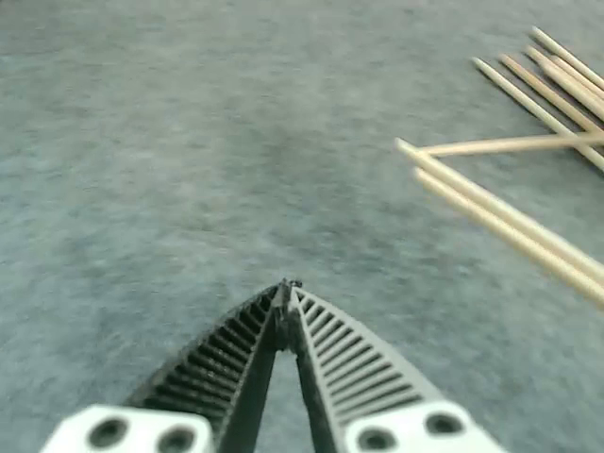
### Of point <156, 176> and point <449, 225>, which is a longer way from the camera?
Point <156, 176>

